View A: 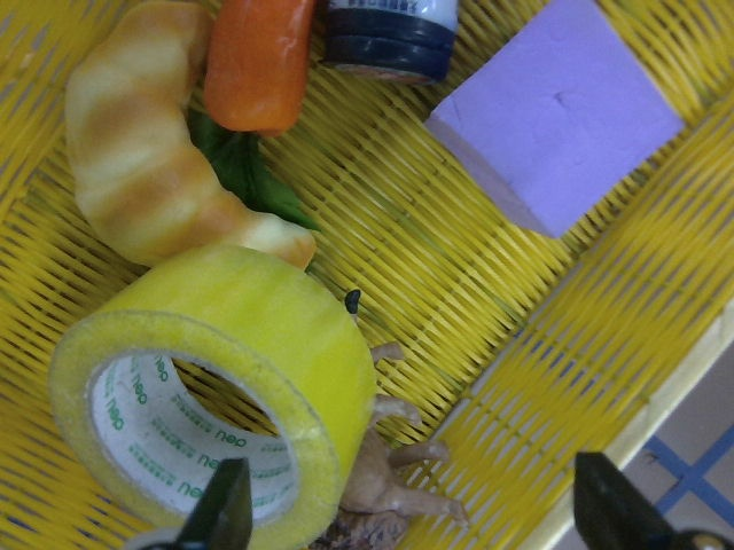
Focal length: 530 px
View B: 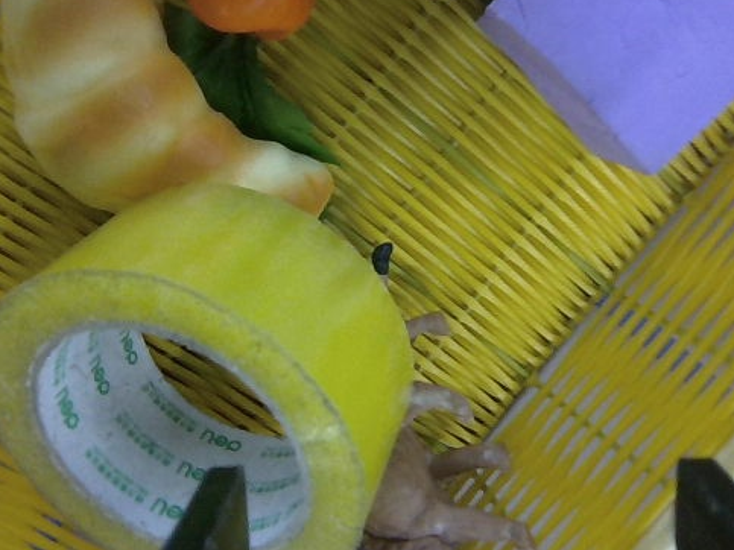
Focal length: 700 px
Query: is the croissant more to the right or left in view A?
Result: left
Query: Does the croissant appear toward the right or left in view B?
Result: left
